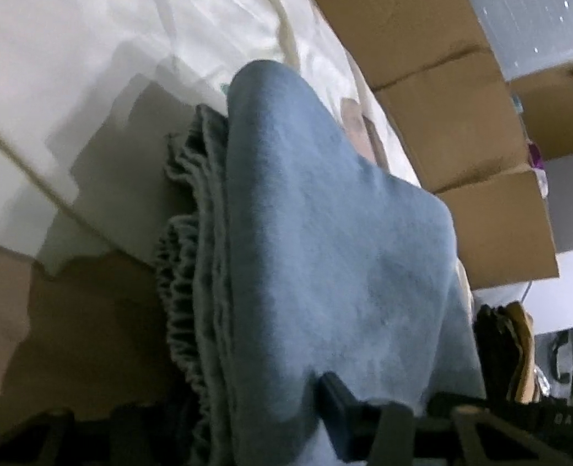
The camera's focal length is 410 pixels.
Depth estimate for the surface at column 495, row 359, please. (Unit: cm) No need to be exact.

The surface at column 495, row 359 sits about 62 cm away.

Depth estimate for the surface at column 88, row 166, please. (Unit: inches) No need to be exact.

The surface at column 88, row 166 sits about 6 in away.

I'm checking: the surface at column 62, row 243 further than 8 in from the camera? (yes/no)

no

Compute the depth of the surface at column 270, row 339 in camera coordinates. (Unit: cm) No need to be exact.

12 cm.

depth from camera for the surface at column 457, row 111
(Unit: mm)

Looks like 618 mm.

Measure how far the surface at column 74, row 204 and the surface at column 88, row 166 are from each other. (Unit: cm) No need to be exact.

I'd say 2 cm.

